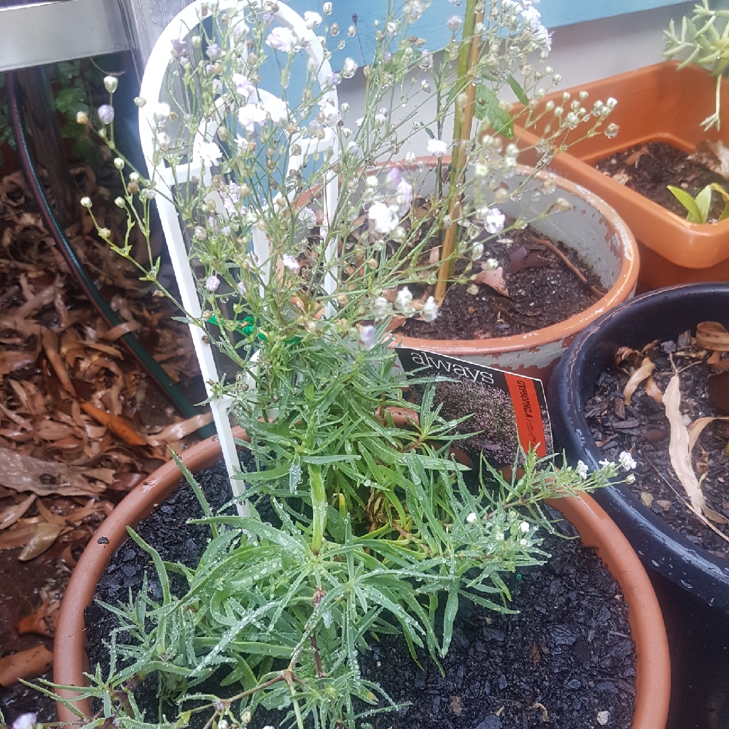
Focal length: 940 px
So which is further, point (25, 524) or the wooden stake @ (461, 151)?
point (25, 524)

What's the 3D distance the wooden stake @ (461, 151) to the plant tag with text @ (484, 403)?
21.1 centimetres

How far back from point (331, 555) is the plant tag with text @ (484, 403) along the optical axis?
10.5 centimetres

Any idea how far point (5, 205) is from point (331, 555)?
65.0 centimetres

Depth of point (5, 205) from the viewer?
105.4 centimetres

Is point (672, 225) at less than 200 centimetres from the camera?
yes

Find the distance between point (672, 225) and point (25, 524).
71.5 centimetres

